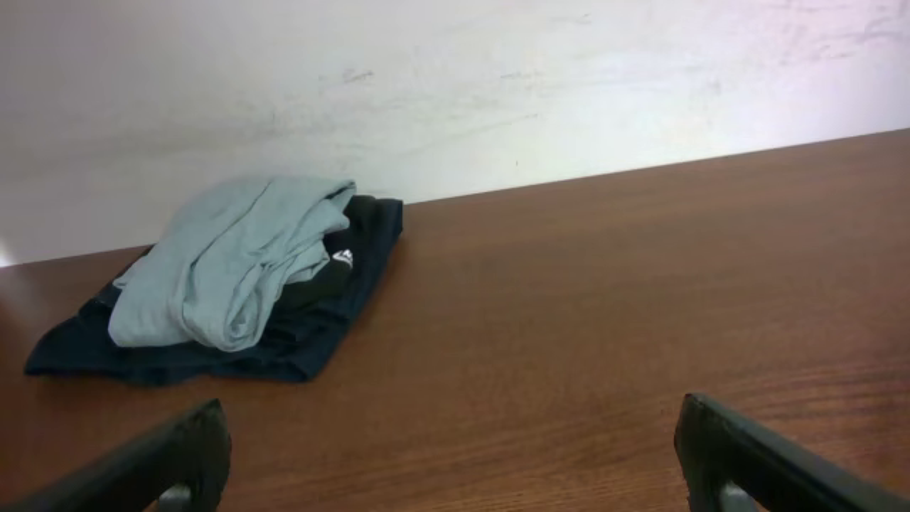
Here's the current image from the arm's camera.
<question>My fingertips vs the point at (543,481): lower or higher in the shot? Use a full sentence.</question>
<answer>The fingertips are higher in the shot.</answer>
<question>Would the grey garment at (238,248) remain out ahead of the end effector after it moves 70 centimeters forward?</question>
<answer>nope</answer>
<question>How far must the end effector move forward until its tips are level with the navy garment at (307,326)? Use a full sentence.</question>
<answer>Looking down the gripper's axis, the fingertips are behind the navy garment at (307,326) by 23.7 centimeters.</answer>
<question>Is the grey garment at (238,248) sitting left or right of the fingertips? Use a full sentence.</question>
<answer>The grey garment at (238,248) is positioned to the gripper's left.</answer>
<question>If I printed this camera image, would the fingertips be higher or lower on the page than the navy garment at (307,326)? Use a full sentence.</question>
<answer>In the camera image, the fingertips appear lower than the navy garment at (307,326).</answer>
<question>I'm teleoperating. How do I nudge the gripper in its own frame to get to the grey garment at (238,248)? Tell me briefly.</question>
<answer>It's 18.3 centimeters left, 9.2 centimeters down and 28.1 centimeters forward.</answer>
